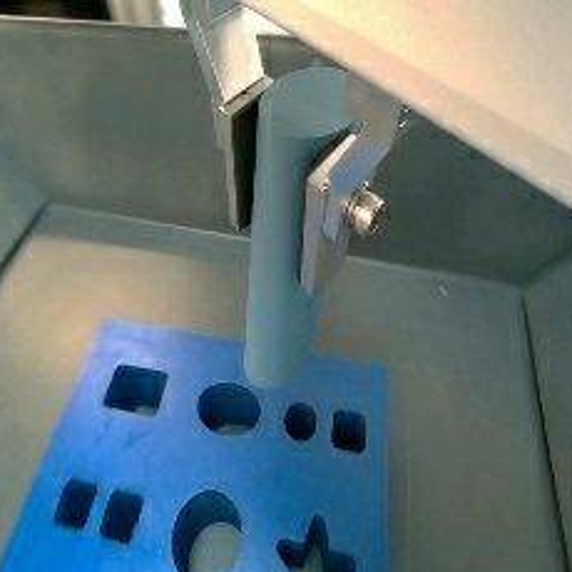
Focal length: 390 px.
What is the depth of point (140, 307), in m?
0.387
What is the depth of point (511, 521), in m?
0.276
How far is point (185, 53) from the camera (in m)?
0.350
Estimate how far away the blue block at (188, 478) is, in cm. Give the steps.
Actual size ≈ 22.7 cm
Edges: (38, 478), (386, 478)
Size in the image = 386 − 38 = 348 px
Distance from the camera = focal length × actual size ÷ size in the image = 390 × 22.7 ÷ 348 = 25.4 cm
